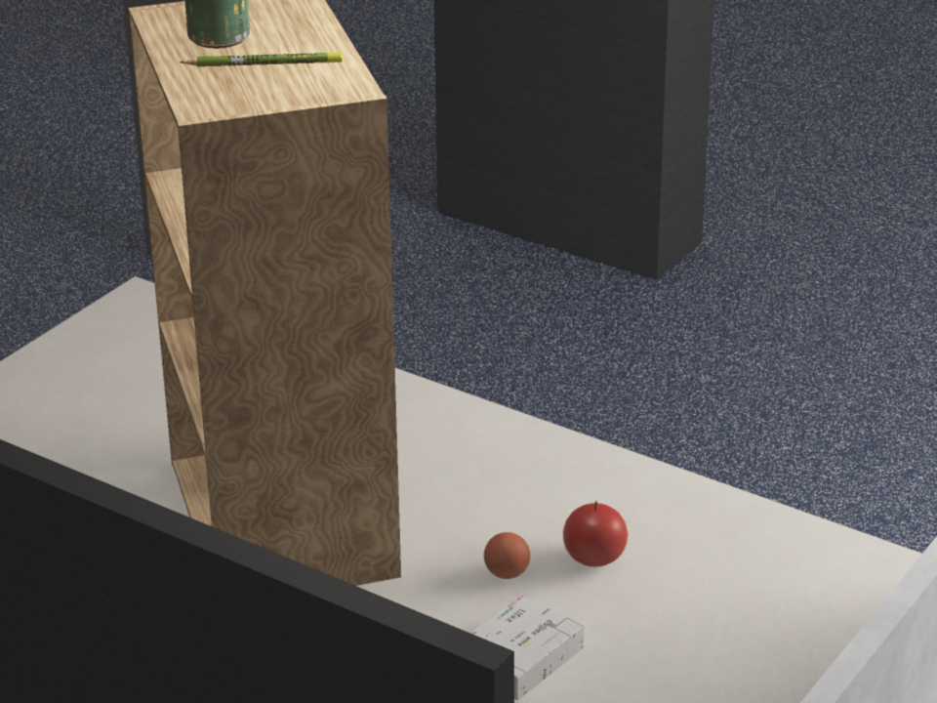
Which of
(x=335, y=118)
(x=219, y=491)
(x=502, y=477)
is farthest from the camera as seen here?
(x=502, y=477)

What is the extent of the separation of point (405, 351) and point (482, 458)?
5.388ft

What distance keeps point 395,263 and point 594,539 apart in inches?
83.62

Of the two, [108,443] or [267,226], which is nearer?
[267,226]

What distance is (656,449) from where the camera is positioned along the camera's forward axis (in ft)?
11.818

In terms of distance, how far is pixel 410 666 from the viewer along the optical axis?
1261 millimetres

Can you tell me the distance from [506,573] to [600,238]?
2097mm

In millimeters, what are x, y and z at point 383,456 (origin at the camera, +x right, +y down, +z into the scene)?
(-75, 93, 1993)

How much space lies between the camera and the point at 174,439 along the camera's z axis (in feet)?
7.250

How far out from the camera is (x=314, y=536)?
6.613 feet

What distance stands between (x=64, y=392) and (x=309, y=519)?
450mm

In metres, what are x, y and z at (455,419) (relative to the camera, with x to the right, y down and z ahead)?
(-0.013, 0.069, 2.292)

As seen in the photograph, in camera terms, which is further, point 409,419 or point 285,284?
point 409,419

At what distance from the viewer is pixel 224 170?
1806mm

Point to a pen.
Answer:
(264, 60)

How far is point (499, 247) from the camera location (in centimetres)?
417.5

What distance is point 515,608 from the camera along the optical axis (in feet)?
6.511

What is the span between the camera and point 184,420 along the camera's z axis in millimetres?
2202
